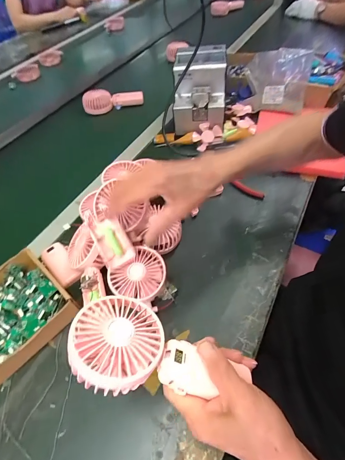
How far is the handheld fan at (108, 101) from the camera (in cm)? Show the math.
Opposite edges: (82, 102), (143, 102)
Physical span ≈ 19.1 cm
Span in the image = 143 - 82 = 61 px
Focal length ≈ 270 px
Depth = focal length × physical span / span in the image = 270 × 19.1 / 61 = 84.5 cm
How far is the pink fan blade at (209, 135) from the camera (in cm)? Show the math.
Opposite edges: (197, 149), (221, 129)
Physical span ≈ 7.8 cm
Span in the image = √((221 - 197)² + (149 - 129)²) = 31 px
Depth = focal length × physical span / span in the image = 270 × 7.8 / 31 = 67.9 cm
